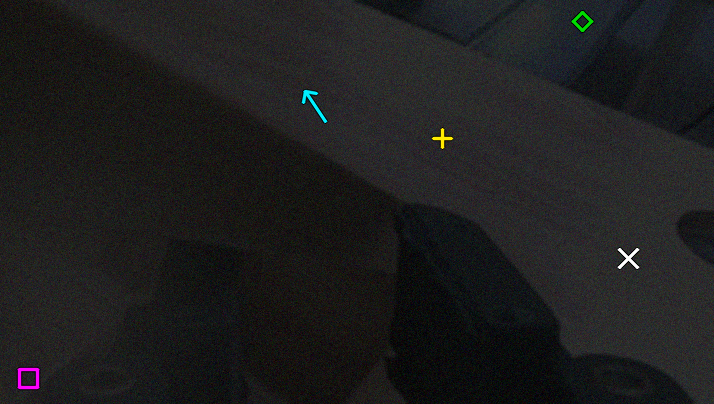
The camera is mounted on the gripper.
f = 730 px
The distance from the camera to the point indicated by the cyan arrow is 0.453 m.
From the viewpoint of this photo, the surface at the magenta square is 0.261 m away.
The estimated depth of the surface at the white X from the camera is 0.381 m.
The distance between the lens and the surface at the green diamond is 2.167 m.
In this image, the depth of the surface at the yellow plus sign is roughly 0.436 m.
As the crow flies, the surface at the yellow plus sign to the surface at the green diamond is 1.886 m.
